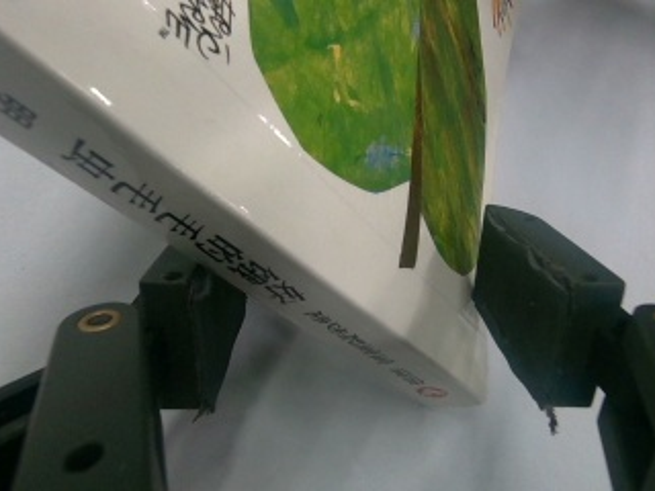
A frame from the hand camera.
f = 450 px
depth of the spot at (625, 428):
6.0 centimetres.
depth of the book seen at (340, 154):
7.7 centimetres.
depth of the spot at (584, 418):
11.4 centimetres.
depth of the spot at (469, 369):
9.3 centimetres.
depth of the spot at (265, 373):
10.3 centimetres.
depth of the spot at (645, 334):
6.0 centimetres.
